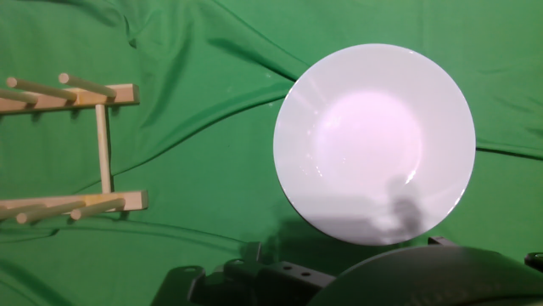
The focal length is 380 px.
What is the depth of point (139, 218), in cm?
42.6
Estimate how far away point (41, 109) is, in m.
0.42
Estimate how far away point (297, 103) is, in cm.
39.8
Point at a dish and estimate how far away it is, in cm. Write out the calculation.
Pixel: (374, 135)
Edges: (273, 144), (474, 144)
Apparent span = 474 − 273 = 201 px
True span ≈ 20.6 cm
Distance from the camera = focal length × true span ÷ apparent span = 380 × 20.6 ÷ 201 = 38.9 cm
